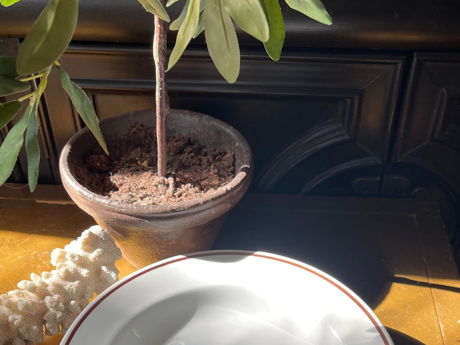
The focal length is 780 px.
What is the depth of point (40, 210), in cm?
72.8
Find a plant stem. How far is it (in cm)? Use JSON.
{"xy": [159, 43], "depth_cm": 57.9}
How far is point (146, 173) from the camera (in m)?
0.639
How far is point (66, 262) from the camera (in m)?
0.605
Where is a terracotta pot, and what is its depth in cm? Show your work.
Location: (154, 219)
Edges: (71, 197), (250, 183)
Span in pixels = sqrt((250 - 71)^2 + (197 - 183)^2) = 180 px
Real span: about 14.1 cm
Depth = focal length * real span / span in pixels = 780 * 14.1 / 180 = 61.1 cm
